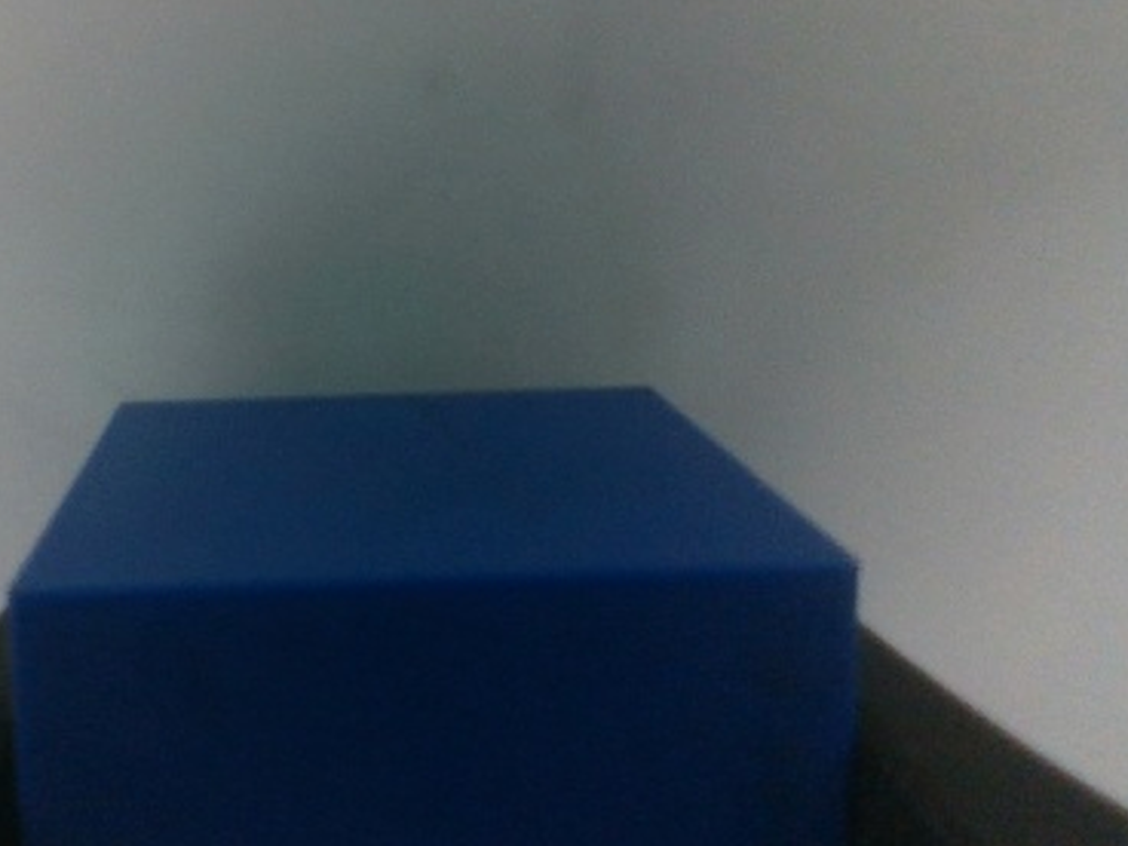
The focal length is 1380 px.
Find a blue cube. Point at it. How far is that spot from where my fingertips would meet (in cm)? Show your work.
Where the fingertips would meet: pixel (414, 665), depth ≈ 11.9 cm
Blue cube: pixel (430, 632), depth ≈ 9.3 cm
Ahead = object depth - fingertip depth = 9.3 - 11.9 = -2.6 cm
Right of the fingertips ≈ 0.0 cm
Down from the fingertips ≈ -0.8 cm
Distance = √(ahead² + right² + down²) = √((-2.6)² + 0.0² + (-0.8)²) = 2.7 cm
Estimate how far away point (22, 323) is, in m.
0.150
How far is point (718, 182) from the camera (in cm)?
14.9
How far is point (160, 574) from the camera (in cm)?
9.5
